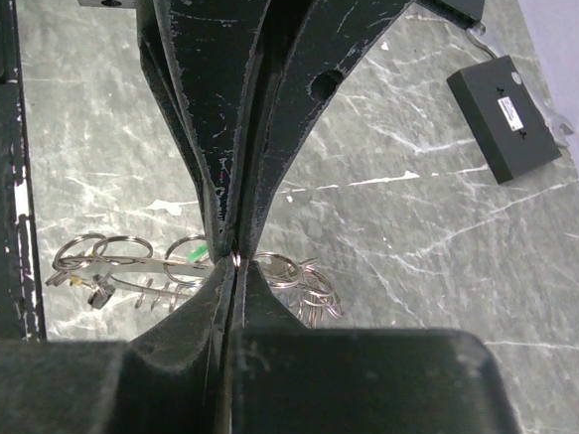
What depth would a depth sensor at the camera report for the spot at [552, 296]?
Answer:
~57.7 cm.
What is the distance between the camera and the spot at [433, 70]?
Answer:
~59.5 cm.
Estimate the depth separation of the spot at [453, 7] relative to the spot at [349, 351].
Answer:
~57.4 cm.
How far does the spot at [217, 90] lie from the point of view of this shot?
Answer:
~9.4 cm.
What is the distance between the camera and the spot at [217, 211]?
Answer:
~12.7 cm.
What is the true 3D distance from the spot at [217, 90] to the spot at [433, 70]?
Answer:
~56.9 cm.
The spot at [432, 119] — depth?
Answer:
~57.4 cm.
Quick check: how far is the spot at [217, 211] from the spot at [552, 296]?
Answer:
~58.5 cm.
